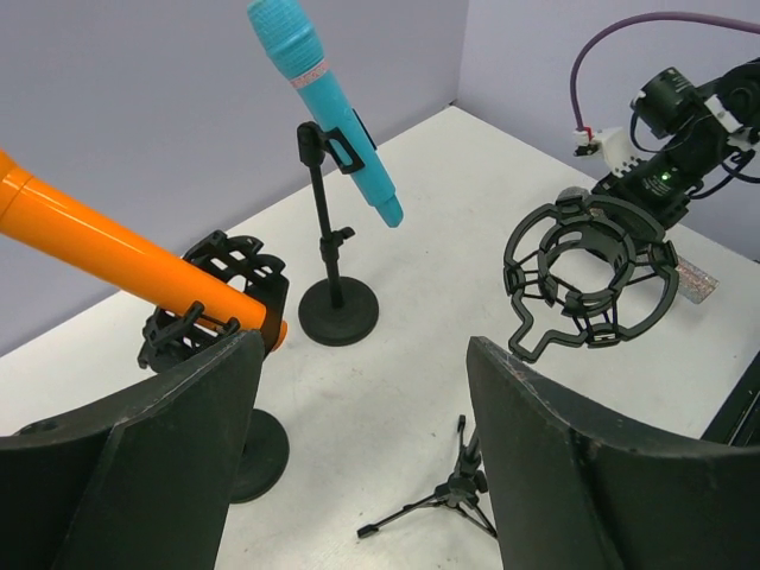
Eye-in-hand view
Input: How far am I from the small black tripod stand at pixel (468,481), measured at the fingertips?
Output: Approx. 34.6 centimeters.
Input: How far am I from the microphone at pixel (283,29), measured at the fingertips?
Output: Approx. 31.9 centimeters.
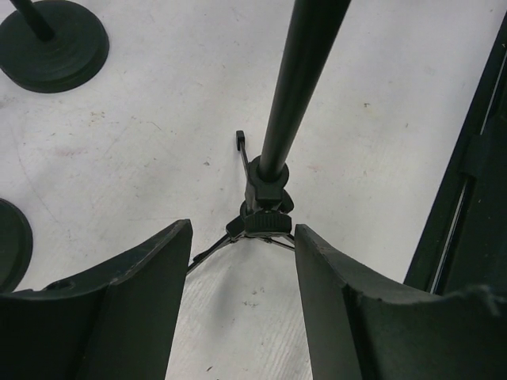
Input: How far am I from the pole at pixel (315,21), measured at the fingertips?
Output: Approx. 10.3 centimeters.
Input: How far am I from the small black tripod stand at pixel (264,221), measured at the fingertips?
Output: Approx. 1.4 centimeters.
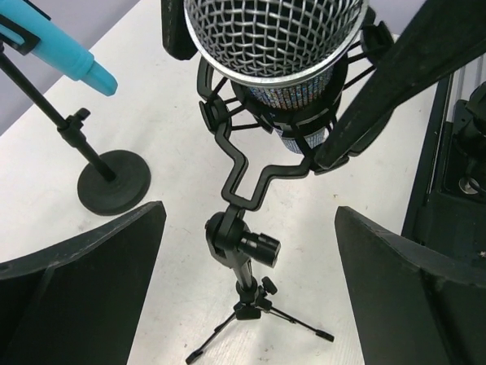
Input: How far am I from the microphone at pixel (28,30), measured at the fingertips?
Output: Approx. 25.8 centimeters.
Input: How far am I from the small black tripod stand at pixel (232,244), measured at the fingertips?
Output: Approx. 1.6 centimeters.
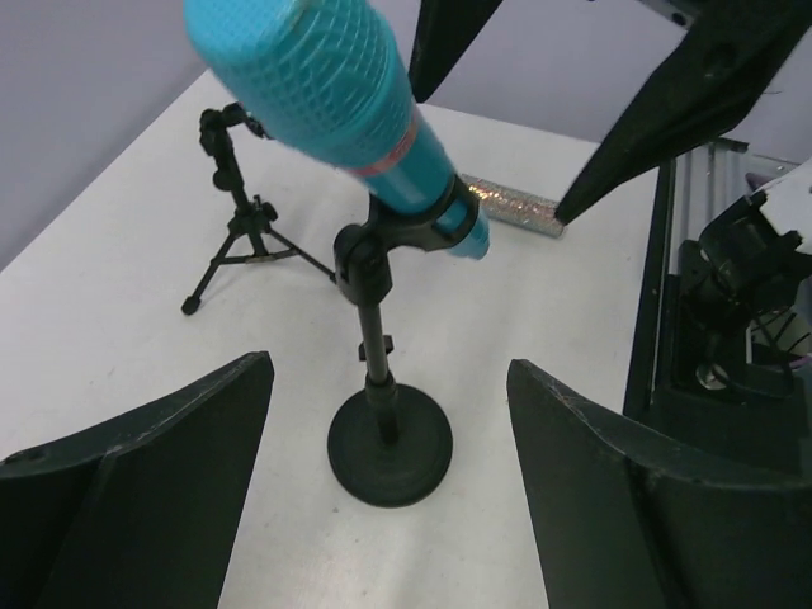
Input: How far am I from the small black tripod stand at pixel (255,215), measured at the fingertips?
Output: Approx. 40.5 centimeters.
Input: How far am I from the microphone, measured at the fingertips?
Output: Approx. 8.2 centimeters.
